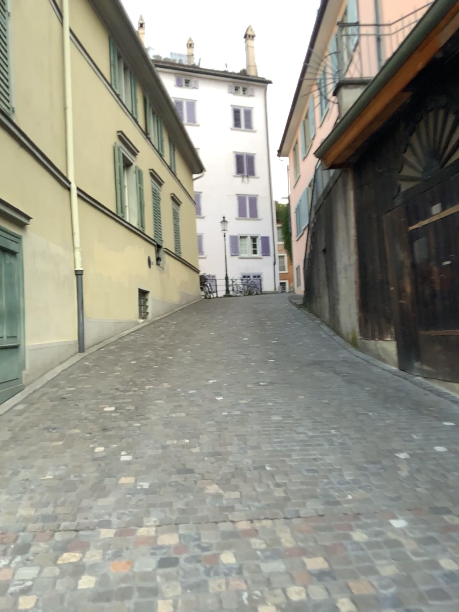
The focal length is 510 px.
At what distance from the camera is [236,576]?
230cm

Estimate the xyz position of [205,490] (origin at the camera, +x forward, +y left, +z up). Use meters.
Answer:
(3.19, 0.16, -1.17)

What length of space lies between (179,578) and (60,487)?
1277 mm

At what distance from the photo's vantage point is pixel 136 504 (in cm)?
300

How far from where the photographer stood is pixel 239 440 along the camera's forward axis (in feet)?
13.6

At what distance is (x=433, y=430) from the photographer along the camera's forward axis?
4281 millimetres

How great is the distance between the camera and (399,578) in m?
2.26

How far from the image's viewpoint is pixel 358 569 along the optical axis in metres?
2.33

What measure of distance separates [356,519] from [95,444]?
215cm

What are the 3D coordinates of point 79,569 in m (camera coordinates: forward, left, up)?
(2.37, 0.71, -1.24)

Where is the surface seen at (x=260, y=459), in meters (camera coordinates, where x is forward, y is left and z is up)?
(3.71, -0.22, -1.13)

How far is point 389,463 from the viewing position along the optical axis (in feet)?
11.7

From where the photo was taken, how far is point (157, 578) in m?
2.30

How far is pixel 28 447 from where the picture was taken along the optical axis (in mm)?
3979
